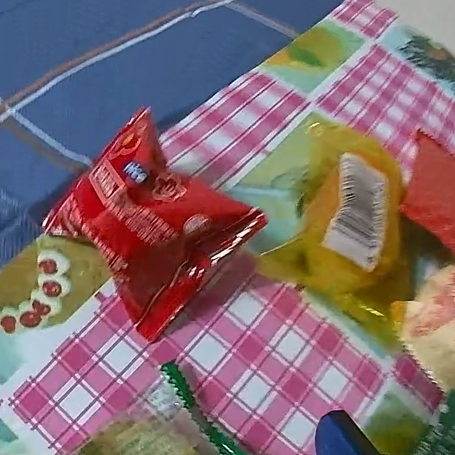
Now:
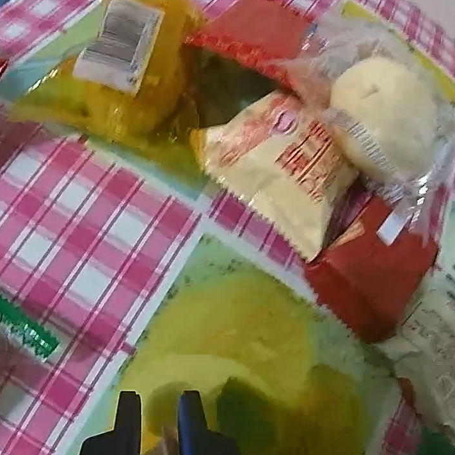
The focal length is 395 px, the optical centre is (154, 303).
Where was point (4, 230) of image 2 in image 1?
[227, 369]
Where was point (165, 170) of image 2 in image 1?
[362, 327]
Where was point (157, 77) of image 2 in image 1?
[389, 257]
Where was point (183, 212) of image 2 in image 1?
[374, 370]
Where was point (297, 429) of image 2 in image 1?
out of view
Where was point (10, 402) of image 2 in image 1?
out of view
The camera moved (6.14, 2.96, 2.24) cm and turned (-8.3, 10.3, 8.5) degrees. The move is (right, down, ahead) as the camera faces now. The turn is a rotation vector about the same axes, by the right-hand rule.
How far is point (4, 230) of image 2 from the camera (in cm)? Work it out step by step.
Match in image 1: (227, 369)
Lens distortion: too large to triangulate
Depth by eye ≈ 14.4 cm
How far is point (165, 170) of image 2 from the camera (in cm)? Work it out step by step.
Match in image 1: (362, 327)
Lens distortion: too large to triangulate
Depth by eye ≈ 15.8 cm
